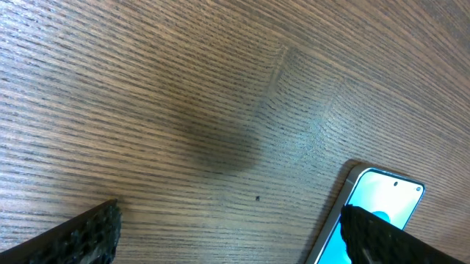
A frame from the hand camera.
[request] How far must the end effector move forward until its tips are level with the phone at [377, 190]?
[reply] About 1.8 in
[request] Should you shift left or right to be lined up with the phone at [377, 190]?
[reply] Right
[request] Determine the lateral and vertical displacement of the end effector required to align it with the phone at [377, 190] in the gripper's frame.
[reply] Right 3.5 in / down 1.0 in
